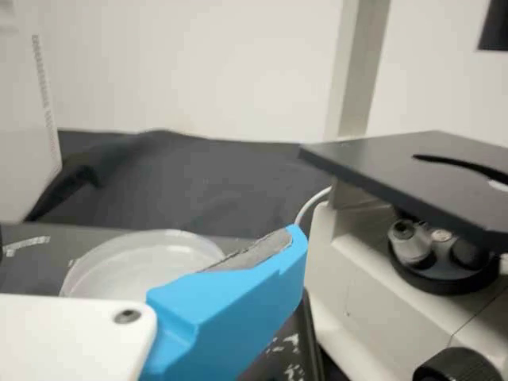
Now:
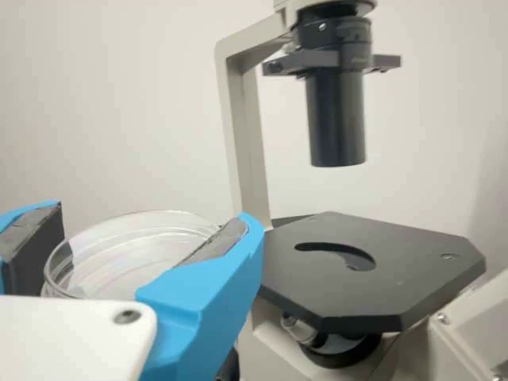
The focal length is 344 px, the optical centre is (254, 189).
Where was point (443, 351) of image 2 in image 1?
out of view
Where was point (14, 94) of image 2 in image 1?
out of view
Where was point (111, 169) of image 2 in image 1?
[167, 65]
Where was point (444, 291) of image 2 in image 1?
out of view
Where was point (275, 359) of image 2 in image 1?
[357, 274]
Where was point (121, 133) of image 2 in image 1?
[181, 25]
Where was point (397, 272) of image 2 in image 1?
out of view
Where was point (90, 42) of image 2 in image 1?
out of view
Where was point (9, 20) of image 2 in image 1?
out of view
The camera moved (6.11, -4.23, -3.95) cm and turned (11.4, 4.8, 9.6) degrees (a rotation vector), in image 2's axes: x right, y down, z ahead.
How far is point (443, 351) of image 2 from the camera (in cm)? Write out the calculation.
In image 1: out of view, so can't triangulate
Estimated depth ≈ 19.5 cm
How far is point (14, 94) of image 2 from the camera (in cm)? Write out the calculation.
In image 1: out of view, so can't triangulate
Estimated depth ≈ 100.6 cm
